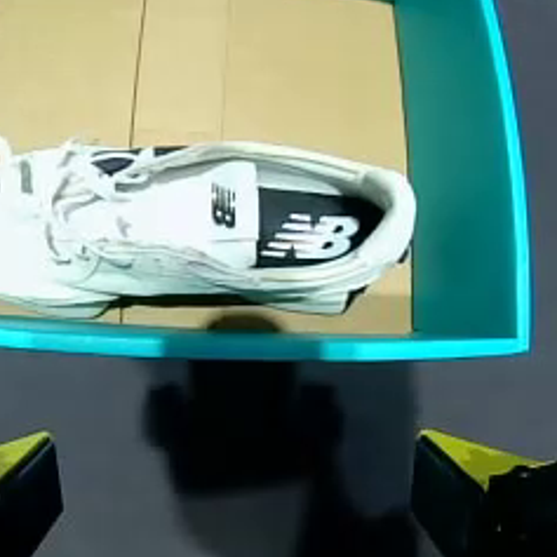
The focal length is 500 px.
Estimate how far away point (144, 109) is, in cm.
35.5
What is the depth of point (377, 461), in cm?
34.6
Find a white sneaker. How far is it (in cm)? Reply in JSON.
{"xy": [71, 229], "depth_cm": 25.8}
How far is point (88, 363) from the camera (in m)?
0.338
